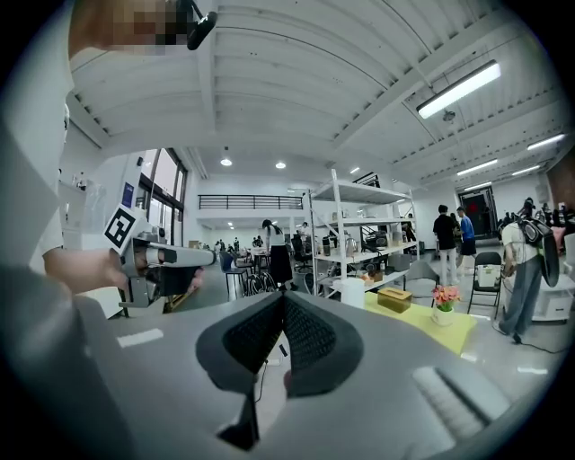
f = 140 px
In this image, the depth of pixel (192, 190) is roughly 599cm.
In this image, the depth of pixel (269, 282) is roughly 229cm.
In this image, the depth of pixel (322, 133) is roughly 196cm.
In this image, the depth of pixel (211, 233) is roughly 752cm.
